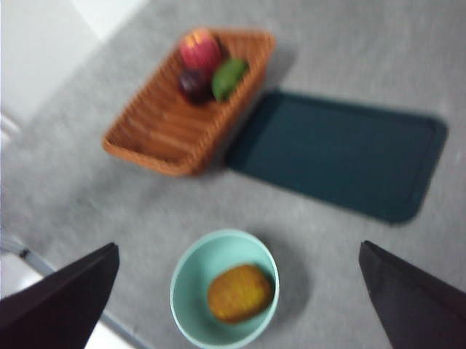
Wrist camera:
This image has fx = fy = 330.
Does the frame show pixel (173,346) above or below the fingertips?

below

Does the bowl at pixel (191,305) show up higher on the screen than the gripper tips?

no

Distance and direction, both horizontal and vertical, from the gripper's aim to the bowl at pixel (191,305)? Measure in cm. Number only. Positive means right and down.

(-5.5, 20.3)

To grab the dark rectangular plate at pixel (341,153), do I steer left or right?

right

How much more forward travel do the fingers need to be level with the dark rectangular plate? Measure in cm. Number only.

31.5

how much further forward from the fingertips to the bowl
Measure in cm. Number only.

19.1

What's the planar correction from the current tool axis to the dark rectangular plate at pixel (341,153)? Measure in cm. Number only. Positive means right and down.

(13.7, 6.1)

